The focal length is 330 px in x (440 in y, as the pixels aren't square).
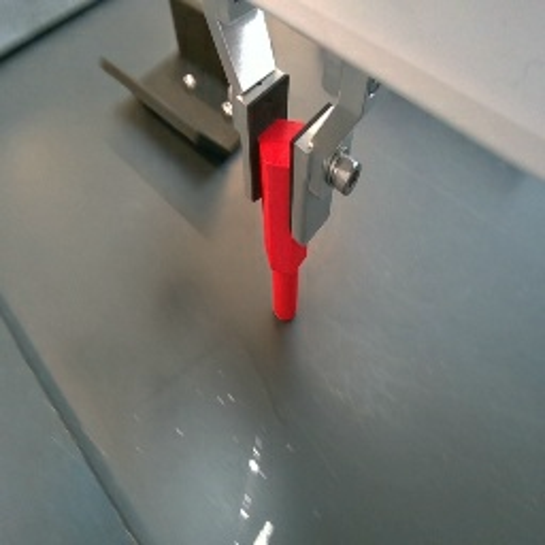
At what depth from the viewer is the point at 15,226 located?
249 millimetres

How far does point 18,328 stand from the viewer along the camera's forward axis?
0.212 meters

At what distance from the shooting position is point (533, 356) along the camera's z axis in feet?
0.630

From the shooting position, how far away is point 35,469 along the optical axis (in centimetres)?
15.6

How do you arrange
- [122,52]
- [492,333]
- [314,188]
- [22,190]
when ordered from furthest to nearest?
[122,52], [22,190], [492,333], [314,188]

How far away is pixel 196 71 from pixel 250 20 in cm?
21.8

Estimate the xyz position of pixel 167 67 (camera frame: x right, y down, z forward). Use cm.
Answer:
(-9.6, -14.9, 31.8)

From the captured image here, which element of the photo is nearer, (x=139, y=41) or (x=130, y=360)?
(x=130, y=360)

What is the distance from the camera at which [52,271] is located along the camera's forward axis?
0.230 metres

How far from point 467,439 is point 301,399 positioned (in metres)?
0.089

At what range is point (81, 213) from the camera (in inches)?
9.92

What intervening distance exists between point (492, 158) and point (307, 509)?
0.243 metres

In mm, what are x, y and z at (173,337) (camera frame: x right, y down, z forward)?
(-58, 30, 206)

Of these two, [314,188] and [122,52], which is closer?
[314,188]

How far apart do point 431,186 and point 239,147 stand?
0.152m

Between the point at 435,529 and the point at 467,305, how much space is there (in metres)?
0.102

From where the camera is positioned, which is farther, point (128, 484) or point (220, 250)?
point (220, 250)

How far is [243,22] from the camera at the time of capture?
0.118m

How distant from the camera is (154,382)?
194 millimetres

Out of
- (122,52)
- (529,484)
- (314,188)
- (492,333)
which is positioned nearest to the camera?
(314,188)

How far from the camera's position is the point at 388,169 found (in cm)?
26.0

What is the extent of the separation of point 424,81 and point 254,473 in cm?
15.5

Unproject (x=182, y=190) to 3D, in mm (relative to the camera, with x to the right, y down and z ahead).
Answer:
(-66, -48, 258)
